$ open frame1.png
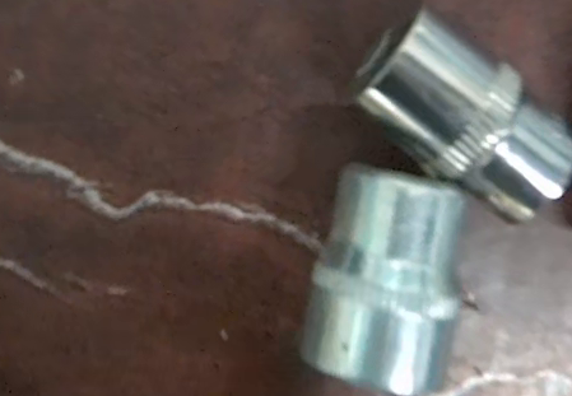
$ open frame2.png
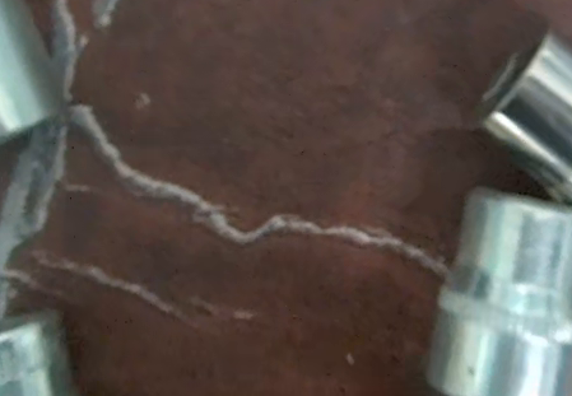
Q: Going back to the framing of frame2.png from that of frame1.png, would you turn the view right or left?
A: Left.
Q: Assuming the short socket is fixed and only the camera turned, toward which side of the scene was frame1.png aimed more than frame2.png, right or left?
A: Right.
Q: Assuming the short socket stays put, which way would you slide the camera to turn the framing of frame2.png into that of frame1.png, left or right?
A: Right.
